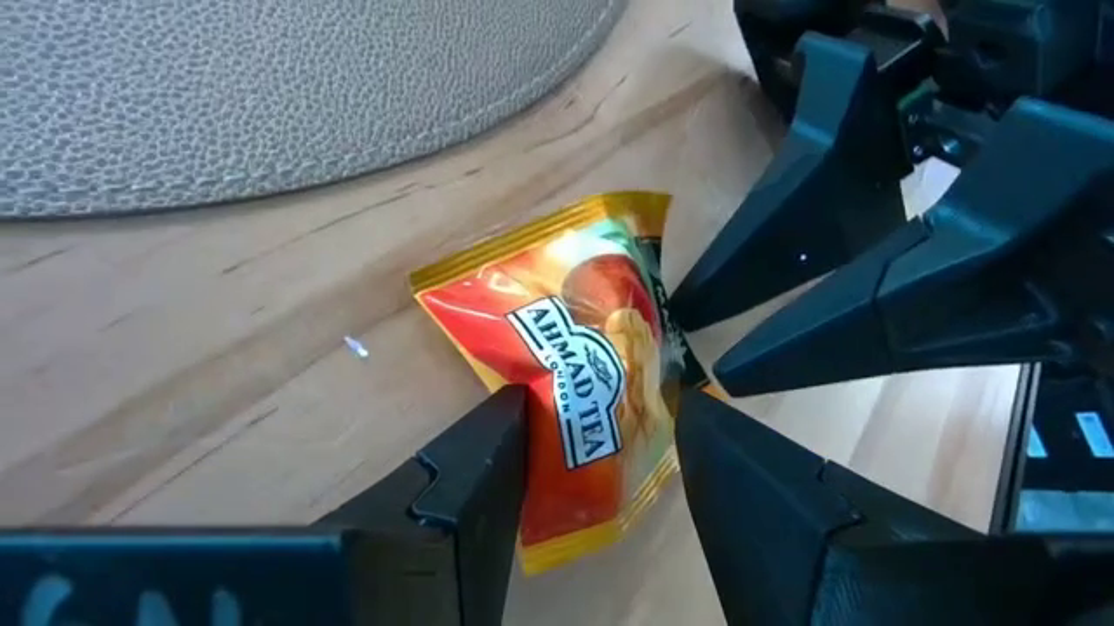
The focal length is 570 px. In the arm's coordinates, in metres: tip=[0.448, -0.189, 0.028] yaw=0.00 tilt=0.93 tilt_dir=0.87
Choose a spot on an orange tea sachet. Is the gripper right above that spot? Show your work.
Orange tea sachet: pixel (543, 301)
Where the gripper would land: (613, 415)
Offset right in the picture ~ -0.014 m
Offset up in the picture ~ 0.021 m
Picture right, in the arm's axes = (cos(yaw), sin(yaw)) = (cos(0.00), sin(0.00)) = (1.000, 0.000)
Picture up, in the arm's axes = (-sin(yaw), cos(yaw)) = (0.000, 1.000)
Move = offset right * picture right + offset up * picture up = -0.014 * (1.000, 0.000) + 0.021 * (0.000, 1.000) = (-0.014, 0.021) m
Target = tip + move = (0.448, -0.189) + (-0.014, 0.021) = (0.434, -0.168) m
Length of the move = sqrt((-0.014)**2 + 0.021**2) = 0.025 m
Lined up (within 0.02 m)? 0.025 >= 0.02, so no
